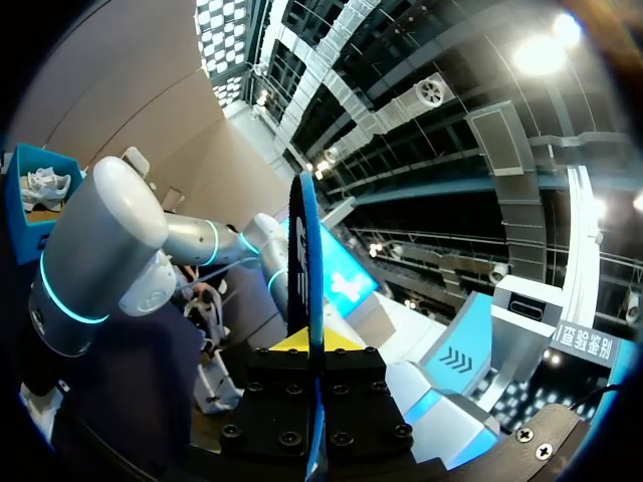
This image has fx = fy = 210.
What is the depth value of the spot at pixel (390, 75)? 3377 mm
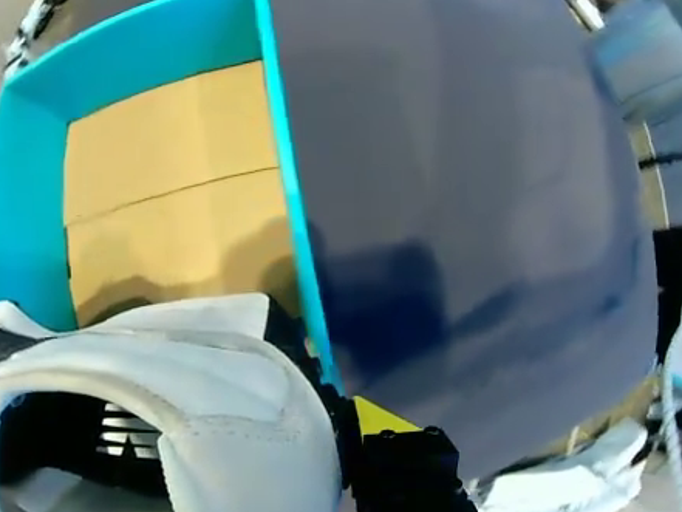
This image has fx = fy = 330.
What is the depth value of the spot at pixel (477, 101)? 372 mm
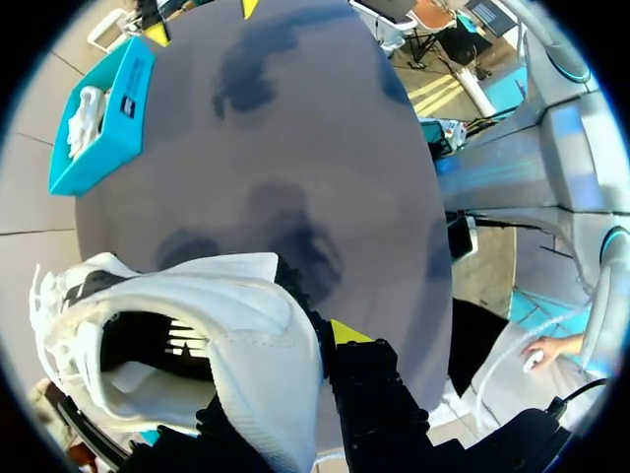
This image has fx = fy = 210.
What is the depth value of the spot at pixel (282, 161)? 363 mm
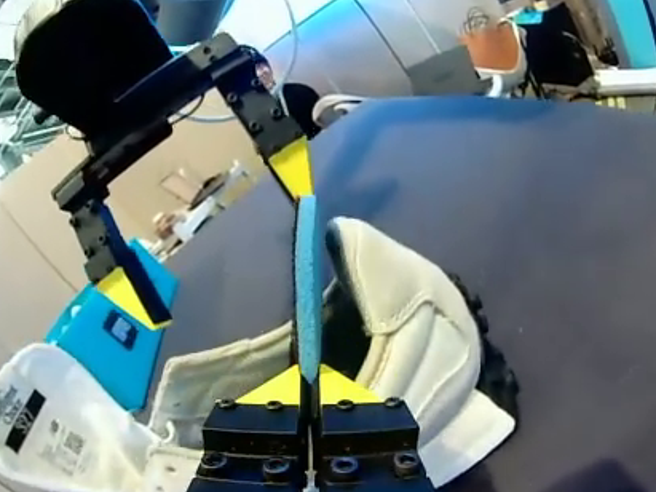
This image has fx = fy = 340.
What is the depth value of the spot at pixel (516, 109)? 358 mm
